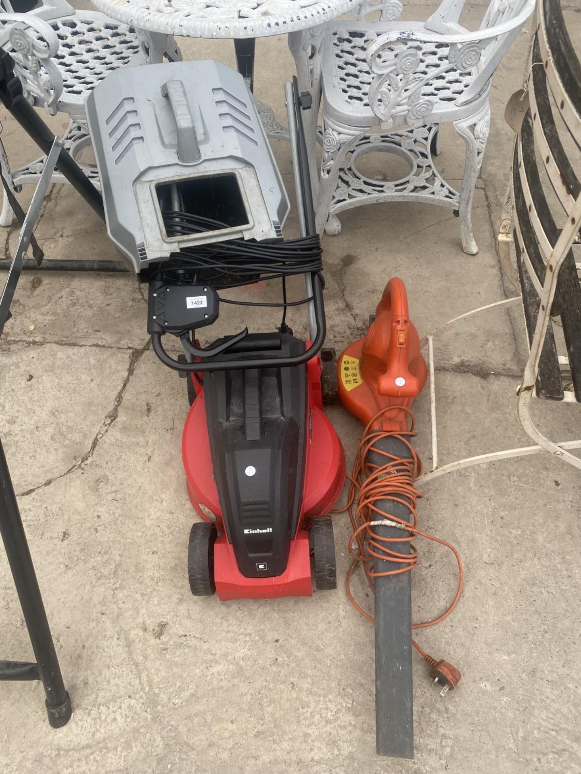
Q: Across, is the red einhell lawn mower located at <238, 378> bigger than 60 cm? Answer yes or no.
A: no
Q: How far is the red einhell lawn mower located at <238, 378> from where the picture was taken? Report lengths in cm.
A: ~174.9 cm
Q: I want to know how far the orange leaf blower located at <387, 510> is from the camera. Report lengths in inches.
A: ~68.1 in
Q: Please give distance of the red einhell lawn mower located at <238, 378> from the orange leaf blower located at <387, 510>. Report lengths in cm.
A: ~39.0 cm
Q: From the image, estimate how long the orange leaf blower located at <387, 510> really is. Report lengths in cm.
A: ~93.8 cm
